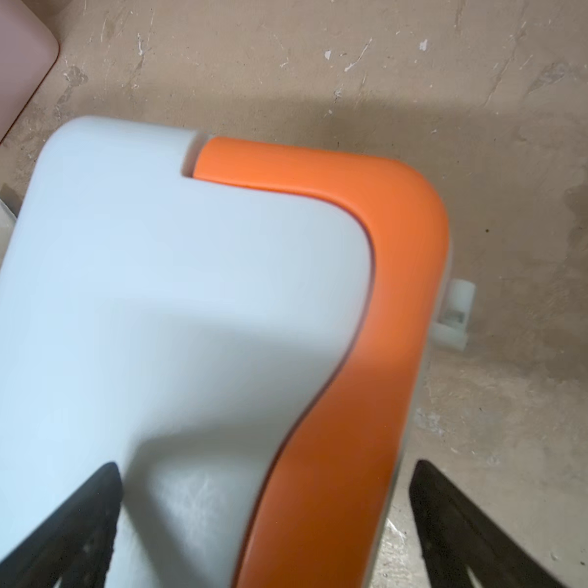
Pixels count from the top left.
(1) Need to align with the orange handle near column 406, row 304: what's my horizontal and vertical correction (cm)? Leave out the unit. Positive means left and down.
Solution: [-3.5, -4.9]
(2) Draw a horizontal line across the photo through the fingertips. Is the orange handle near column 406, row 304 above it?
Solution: yes
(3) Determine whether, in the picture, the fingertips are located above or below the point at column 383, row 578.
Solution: above
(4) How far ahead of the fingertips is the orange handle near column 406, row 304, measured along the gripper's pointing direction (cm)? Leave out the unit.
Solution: 1.0
